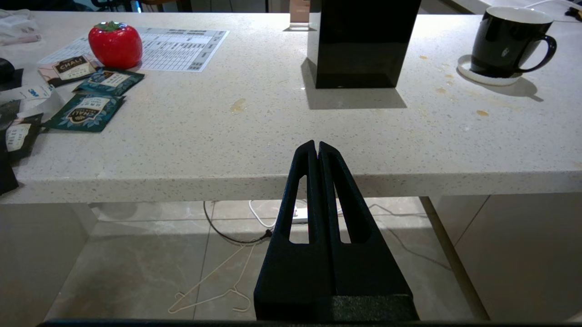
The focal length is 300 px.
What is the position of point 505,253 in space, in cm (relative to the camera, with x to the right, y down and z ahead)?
(65.9, 26.7, 88.7)

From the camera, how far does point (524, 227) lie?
2.695 ft

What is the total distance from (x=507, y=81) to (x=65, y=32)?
912 mm

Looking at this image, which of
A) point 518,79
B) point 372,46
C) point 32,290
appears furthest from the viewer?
point 32,290

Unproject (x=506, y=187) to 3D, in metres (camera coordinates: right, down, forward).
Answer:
(0.272, 0.026, 0.366)

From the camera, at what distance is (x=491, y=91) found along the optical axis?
0.485m

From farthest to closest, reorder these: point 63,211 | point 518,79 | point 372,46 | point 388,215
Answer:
point 388,215 → point 63,211 → point 518,79 → point 372,46

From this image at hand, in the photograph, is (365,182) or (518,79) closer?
(365,182)

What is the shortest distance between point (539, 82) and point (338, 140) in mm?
414

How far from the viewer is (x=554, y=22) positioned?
76.2cm

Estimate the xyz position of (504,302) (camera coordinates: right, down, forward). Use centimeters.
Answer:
(66.3, 42.5, 89.5)

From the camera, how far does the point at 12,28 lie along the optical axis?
616 millimetres

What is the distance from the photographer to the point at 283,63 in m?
0.550

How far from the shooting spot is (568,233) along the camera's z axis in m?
0.696

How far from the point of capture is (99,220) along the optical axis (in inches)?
53.59

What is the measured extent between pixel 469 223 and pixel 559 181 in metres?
0.797

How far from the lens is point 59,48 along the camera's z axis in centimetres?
58.1

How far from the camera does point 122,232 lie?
1.320 m

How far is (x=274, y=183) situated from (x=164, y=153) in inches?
5.61

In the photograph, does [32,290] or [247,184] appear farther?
[32,290]

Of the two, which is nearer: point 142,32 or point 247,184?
point 247,184

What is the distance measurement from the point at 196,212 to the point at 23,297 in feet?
2.178

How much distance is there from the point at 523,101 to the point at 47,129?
0.713 m
